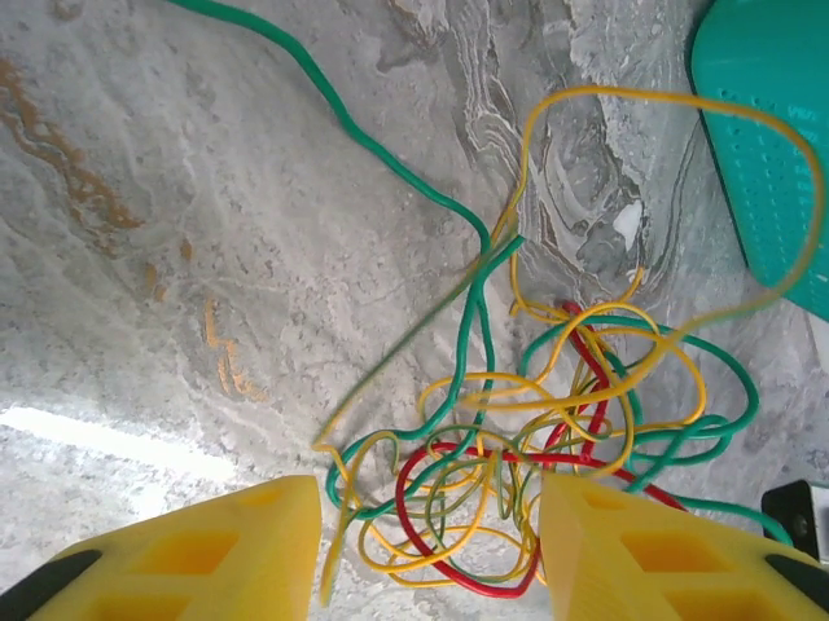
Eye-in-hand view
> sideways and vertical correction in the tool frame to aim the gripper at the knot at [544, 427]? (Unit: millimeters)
51 millimeters to the right / 70 millimeters down.
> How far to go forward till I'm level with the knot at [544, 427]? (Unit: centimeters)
Approximately 11.0 centimeters.
